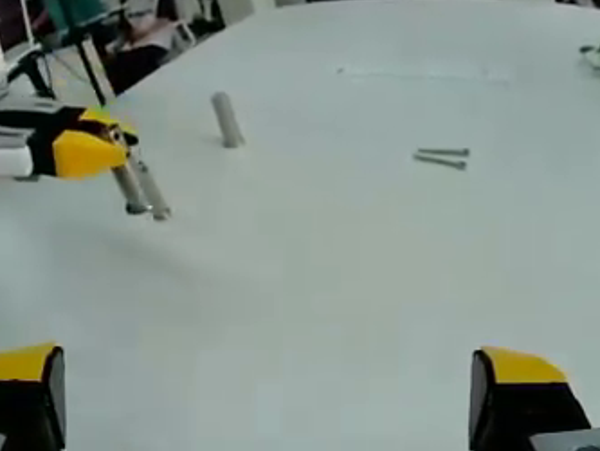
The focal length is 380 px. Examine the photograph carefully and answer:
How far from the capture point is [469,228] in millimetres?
278

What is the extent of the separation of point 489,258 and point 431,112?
0.225 metres

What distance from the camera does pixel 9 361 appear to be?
54mm

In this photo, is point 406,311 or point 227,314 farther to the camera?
point 227,314

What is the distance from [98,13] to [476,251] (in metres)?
2.083

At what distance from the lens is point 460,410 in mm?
181

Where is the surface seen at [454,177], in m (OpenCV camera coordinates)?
(0.141, -0.040, 0.324)

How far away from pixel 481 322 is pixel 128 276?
0.278 metres

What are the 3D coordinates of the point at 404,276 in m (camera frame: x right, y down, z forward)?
(0.073, 0.036, 0.259)

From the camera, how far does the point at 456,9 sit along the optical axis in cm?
74.6

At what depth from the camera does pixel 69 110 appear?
23.3cm

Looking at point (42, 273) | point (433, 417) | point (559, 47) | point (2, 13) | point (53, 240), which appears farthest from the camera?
point (2, 13)

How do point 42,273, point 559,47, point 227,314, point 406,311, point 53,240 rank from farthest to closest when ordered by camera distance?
point 559,47, point 53,240, point 42,273, point 227,314, point 406,311

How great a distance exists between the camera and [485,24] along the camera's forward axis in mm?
643

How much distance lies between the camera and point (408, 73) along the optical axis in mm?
508

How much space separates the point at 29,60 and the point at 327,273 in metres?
0.752

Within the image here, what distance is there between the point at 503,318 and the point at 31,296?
40.0cm

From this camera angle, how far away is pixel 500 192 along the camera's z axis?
0.299 m

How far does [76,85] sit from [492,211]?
7.584ft

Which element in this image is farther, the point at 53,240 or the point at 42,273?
the point at 53,240

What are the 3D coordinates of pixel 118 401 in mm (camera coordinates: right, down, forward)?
(-117, 122, 217)

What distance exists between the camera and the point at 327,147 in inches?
15.75

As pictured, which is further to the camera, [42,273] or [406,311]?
[42,273]
